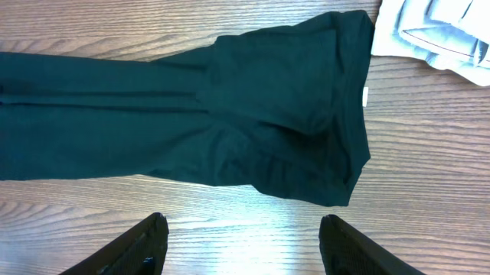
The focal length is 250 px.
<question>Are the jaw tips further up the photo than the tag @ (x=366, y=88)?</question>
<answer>No.</answer>
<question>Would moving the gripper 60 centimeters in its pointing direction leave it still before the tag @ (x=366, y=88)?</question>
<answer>No</answer>
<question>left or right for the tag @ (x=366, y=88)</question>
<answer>Should be right.</answer>
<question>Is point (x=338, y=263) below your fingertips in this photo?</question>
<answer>Yes.</answer>
